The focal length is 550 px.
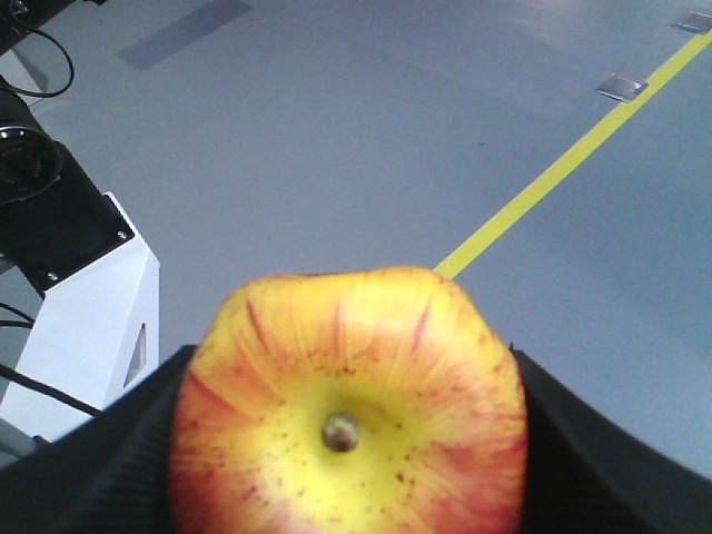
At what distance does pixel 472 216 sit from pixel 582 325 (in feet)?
1.35

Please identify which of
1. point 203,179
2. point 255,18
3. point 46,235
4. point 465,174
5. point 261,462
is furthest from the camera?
point 255,18

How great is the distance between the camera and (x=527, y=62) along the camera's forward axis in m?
1.90

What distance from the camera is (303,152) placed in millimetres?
1789

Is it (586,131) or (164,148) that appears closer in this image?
(586,131)

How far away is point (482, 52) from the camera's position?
1990mm

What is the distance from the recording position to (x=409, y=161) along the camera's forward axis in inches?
65.98

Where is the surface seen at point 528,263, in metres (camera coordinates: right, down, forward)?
(0.423, 0.040, 1.362)

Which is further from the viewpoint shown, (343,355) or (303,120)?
(303,120)

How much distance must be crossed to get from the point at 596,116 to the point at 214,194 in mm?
1187

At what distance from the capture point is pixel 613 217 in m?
1.41

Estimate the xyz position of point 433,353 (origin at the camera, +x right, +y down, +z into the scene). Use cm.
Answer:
(1.2, 1.7, 9.0)

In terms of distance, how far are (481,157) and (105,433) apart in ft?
5.35

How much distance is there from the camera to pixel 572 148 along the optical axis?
159.9 centimetres

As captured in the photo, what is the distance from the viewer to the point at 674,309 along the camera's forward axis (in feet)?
3.99

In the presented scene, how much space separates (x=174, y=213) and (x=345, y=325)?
170.7cm

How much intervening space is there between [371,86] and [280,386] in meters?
1.98

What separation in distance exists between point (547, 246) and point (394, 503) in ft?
4.53

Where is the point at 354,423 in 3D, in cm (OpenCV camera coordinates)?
(0.0, 2.9, 9.2)

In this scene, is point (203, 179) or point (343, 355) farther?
point (203, 179)

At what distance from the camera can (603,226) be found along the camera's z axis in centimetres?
139.7

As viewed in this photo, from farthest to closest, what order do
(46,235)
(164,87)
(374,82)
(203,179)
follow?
(164,87)
(374,82)
(203,179)
(46,235)

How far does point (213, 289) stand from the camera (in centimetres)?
147.5
